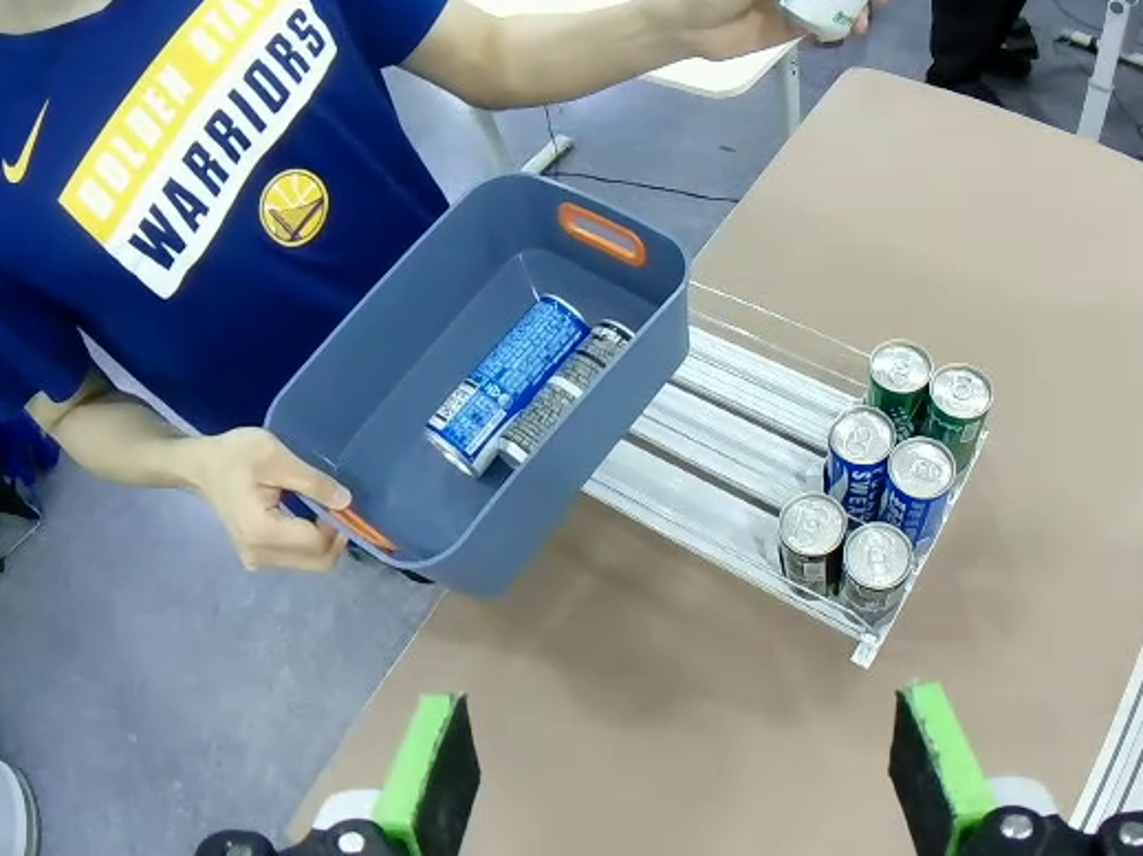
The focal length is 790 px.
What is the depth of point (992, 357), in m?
0.774
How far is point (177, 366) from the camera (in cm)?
58.1
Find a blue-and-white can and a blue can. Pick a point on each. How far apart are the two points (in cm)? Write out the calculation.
Blue-and-white can: pixel (919, 463), depth ≈ 57.8 cm
Blue can: pixel (862, 439), depth ≈ 59.5 cm
Gap across the image ≈ 4.5 cm
Depth gap = 59.5 - 57.8 = 1.7 cm
Straight-line distance = sqrt(gap across the image^2 + depth gap^2) = sqrt(4.5^2 + 1.7^2) = 4.8 cm
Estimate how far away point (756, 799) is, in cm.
61.5
